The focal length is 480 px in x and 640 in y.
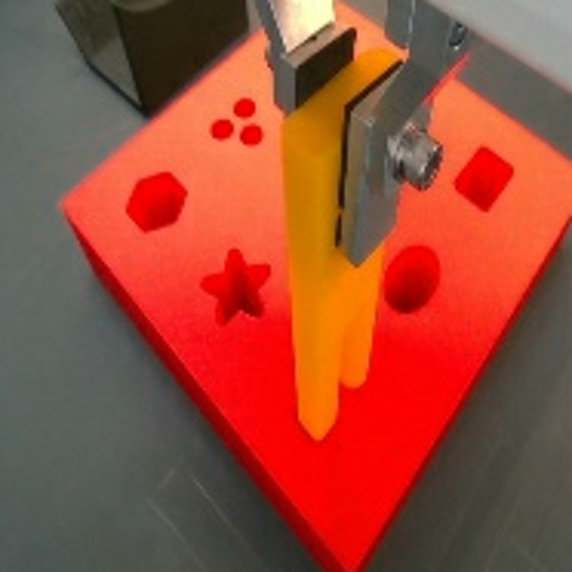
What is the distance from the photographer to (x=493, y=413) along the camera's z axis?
27.4 centimetres

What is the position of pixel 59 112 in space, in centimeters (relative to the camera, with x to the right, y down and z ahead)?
(-18.3, -10.5, 40.0)

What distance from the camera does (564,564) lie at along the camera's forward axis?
0.781 feet

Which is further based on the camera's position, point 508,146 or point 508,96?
point 508,96

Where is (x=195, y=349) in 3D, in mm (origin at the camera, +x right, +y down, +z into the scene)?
(-46, 24, 247)

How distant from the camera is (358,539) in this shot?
205 millimetres

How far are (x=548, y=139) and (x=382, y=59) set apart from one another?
296 millimetres

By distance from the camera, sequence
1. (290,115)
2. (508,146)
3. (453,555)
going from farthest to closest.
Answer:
(508,146)
(453,555)
(290,115)

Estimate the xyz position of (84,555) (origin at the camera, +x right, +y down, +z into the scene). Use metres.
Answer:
(-0.106, 0.107, 0.254)

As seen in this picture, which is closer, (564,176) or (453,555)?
(453,555)

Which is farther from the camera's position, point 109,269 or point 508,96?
point 508,96

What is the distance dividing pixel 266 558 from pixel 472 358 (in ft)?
0.430

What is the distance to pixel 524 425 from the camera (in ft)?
0.885

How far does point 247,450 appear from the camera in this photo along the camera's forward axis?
0.765 feet

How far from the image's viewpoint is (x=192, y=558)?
0.251 m

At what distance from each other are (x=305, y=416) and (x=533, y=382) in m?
0.157

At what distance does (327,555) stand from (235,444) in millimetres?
64

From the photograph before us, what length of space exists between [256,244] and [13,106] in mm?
263

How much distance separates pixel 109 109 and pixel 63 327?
153 mm

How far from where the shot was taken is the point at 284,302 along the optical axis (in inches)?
10.09

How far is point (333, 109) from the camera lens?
12.1cm

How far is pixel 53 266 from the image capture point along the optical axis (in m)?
0.335

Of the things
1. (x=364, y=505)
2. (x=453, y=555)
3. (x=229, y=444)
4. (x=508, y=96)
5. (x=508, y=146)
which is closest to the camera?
(x=364, y=505)
